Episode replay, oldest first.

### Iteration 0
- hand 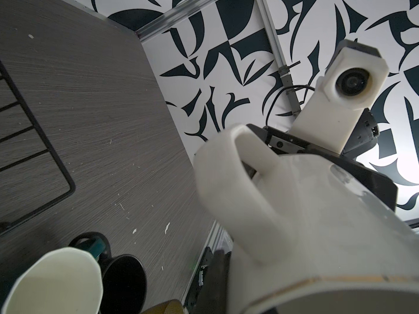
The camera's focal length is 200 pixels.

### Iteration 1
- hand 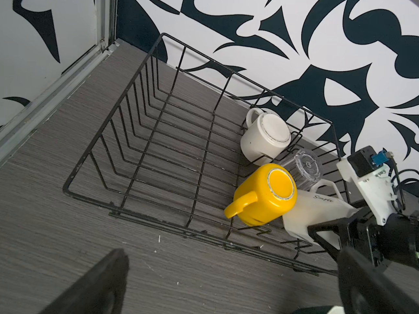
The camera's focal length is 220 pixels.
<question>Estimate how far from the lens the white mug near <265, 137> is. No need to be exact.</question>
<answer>Approx. 16 inches</answer>
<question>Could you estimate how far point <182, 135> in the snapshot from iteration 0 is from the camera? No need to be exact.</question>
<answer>Approx. 34 inches</answer>
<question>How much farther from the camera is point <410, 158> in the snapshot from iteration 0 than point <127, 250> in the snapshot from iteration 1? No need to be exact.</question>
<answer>13 inches</answer>
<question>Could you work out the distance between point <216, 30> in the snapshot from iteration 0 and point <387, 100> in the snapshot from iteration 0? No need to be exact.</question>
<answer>Approx. 27 inches</answer>
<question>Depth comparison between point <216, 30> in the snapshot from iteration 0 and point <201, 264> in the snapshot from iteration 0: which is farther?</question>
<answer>Point <216, 30> in the snapshot from iteration 0</answer>
